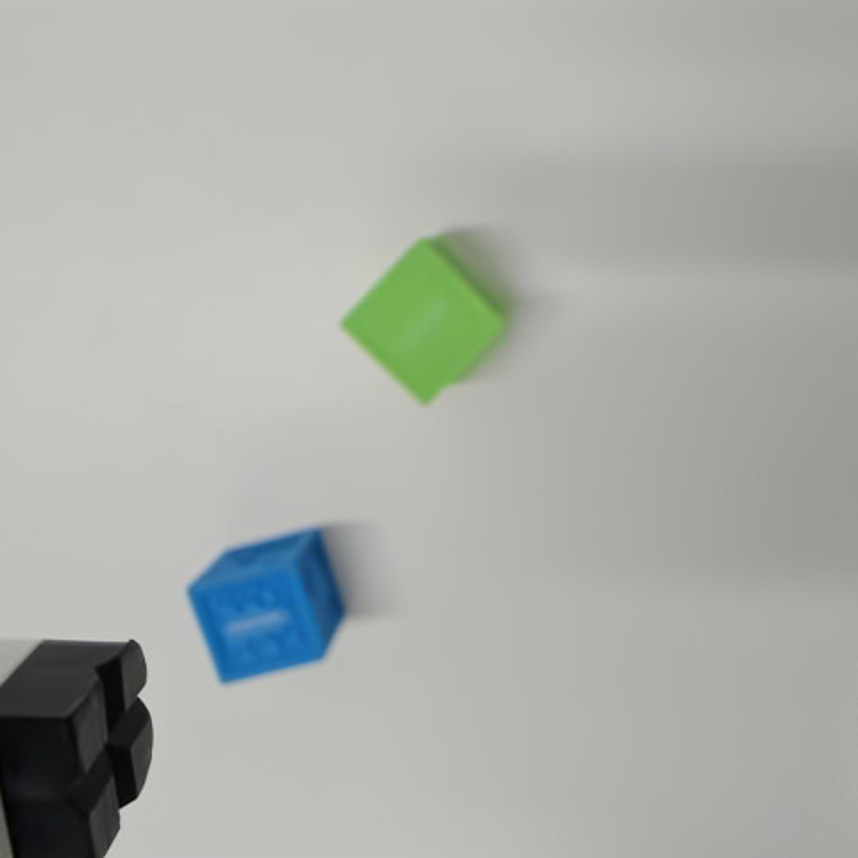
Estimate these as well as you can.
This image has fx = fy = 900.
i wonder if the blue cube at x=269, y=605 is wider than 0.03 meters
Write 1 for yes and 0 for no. 1
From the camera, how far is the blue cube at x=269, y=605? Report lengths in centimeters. 44.0 centimeters
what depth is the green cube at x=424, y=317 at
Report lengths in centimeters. 40.9 centimeters
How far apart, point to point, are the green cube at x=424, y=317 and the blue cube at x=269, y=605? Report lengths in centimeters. 16.0 centimeters
